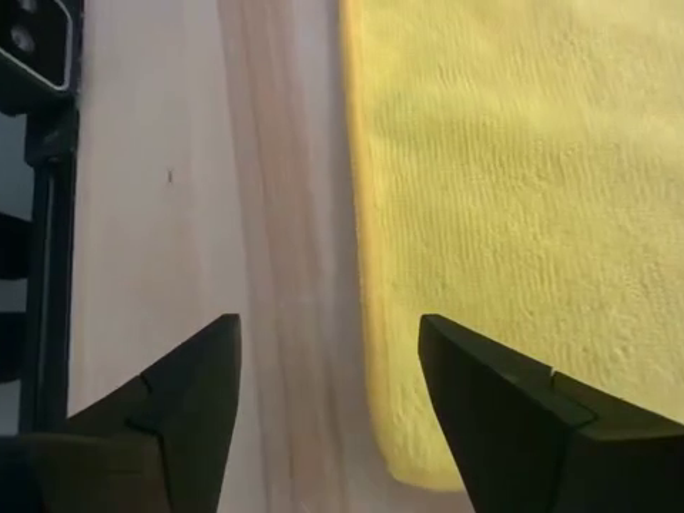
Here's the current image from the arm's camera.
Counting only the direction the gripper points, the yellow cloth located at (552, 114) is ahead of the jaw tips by fifty-nine millimetres.
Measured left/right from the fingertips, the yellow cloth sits seventy-one millimetres to the right.
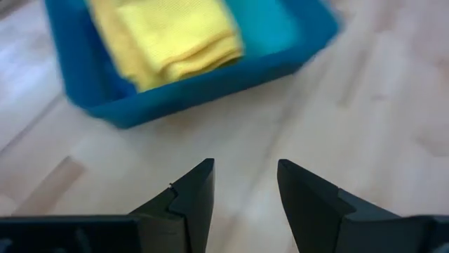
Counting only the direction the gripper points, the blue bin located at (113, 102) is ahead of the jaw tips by sixty-six millimetres.
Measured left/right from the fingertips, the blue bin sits ninety-three millimetres to the left.
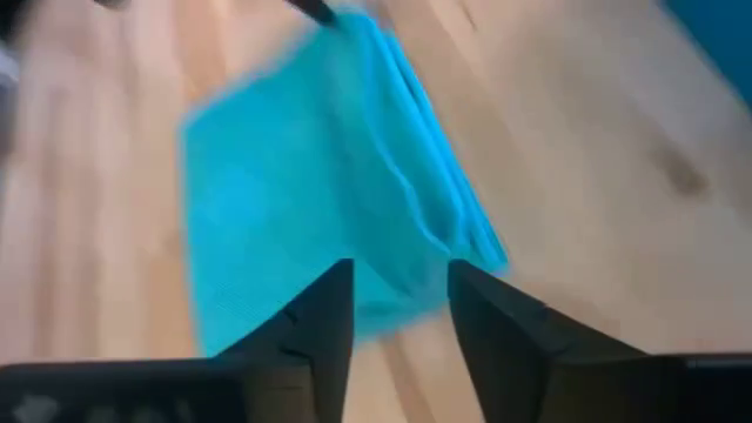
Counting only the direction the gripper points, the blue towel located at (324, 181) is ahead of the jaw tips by eighty-four millimetres.
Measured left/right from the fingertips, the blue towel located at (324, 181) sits thirty-five millimetres to the left.
